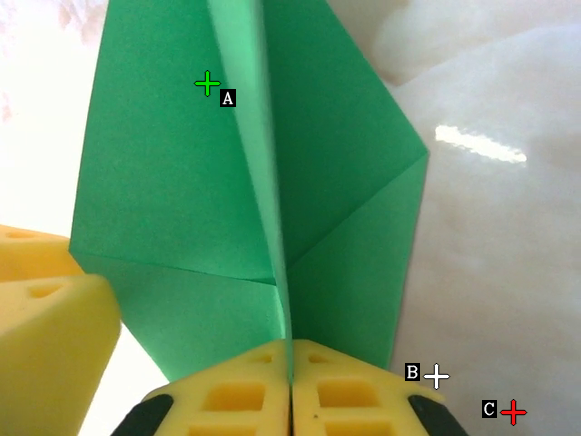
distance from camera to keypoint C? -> About 7.0 centimetres.
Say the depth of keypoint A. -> About 8.2 centimetres.
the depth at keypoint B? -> About 7.9 centimetres.
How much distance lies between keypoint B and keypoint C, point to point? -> About 1.5 centimetres.
